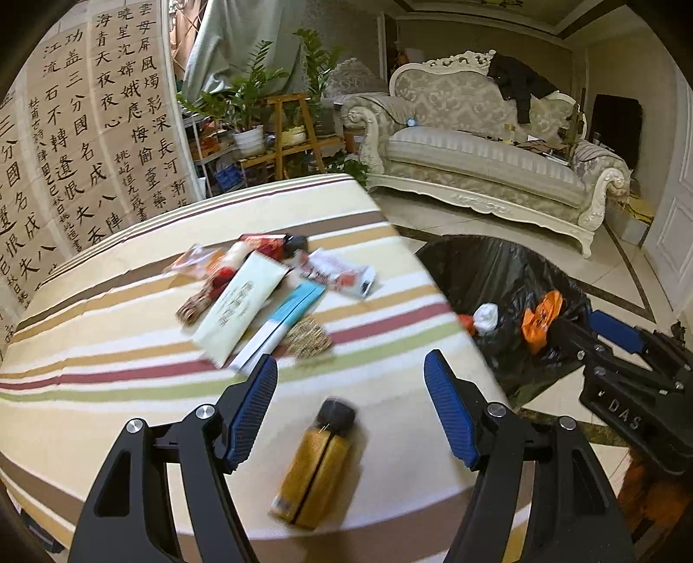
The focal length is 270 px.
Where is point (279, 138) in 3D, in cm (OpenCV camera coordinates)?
(-33.0, -71.0, 105.6)

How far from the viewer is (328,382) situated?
157 millimetres

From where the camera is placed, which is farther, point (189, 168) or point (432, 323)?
point (189, 168)

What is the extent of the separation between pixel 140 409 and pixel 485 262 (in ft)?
1.576

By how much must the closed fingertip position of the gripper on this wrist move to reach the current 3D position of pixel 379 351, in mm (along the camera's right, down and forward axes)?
(20, 4, 40)

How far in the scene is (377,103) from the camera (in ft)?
4.248

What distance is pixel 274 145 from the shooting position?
1.156 metres

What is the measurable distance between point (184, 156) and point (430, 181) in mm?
1330

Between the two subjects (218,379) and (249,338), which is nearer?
(218,379)

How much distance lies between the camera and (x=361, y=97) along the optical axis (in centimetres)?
130.8

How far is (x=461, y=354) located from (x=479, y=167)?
1.444m

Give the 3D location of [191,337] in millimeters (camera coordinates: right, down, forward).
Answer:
(-129, 37, 186)

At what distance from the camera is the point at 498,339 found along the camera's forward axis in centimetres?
31.4

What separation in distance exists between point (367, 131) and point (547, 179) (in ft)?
3.624

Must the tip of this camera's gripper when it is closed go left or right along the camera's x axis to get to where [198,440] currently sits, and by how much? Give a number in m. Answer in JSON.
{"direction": "left", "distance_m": 0.044}

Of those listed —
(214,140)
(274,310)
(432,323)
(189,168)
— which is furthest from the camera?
(214,140)

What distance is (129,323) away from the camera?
19.8cm

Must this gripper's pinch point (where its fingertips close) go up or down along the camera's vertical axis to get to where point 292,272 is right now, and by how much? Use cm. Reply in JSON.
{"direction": "up", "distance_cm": 5.2}

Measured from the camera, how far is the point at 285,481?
0.317 ft

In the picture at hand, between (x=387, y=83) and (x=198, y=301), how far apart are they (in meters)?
4.683

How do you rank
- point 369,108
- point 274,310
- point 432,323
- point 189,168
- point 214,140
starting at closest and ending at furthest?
point 432,323 < point 274,310 < point 189,168 < point 214,140 < point 369,108

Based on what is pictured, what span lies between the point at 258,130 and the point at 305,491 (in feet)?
4.339

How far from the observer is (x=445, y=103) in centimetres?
153.6

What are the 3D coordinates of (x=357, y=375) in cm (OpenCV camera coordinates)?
(0.4, 5.2, 15.9)

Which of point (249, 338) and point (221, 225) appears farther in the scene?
point (221, 225)

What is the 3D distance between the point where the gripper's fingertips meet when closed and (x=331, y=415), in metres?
0.030

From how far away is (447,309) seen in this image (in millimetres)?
192
